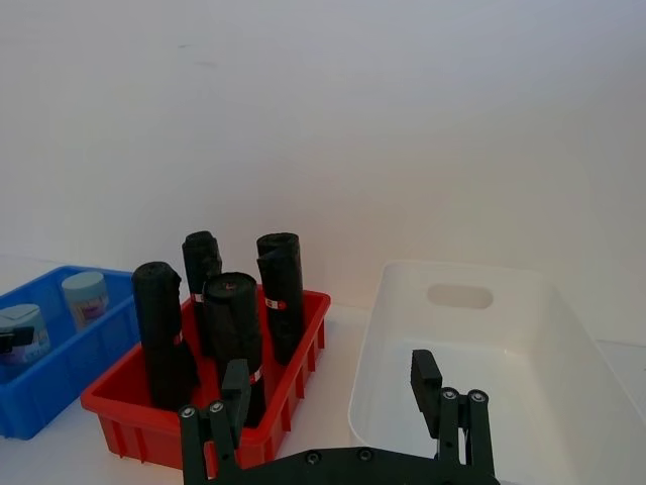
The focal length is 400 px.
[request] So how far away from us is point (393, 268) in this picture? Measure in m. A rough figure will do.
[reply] 0.50 m
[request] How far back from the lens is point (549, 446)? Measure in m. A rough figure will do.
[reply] 0.37 m
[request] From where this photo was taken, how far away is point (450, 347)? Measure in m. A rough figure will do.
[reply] 0.51 m
